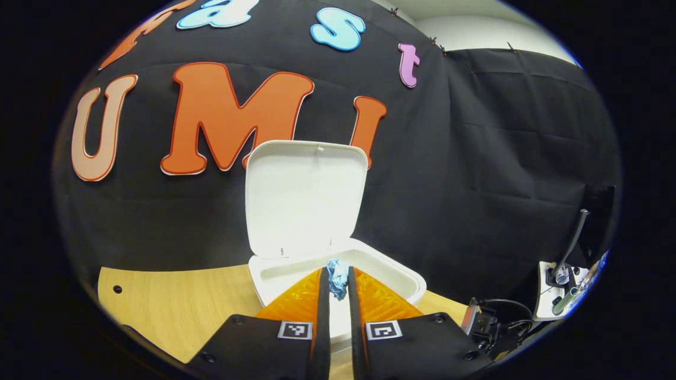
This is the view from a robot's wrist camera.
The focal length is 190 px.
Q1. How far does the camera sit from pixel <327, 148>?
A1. Approximately 268mm.

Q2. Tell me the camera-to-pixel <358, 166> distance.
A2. Approximately 300mm.

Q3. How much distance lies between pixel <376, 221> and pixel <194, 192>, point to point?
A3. Approximately 639mm.

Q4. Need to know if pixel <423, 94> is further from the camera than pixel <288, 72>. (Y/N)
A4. Y.

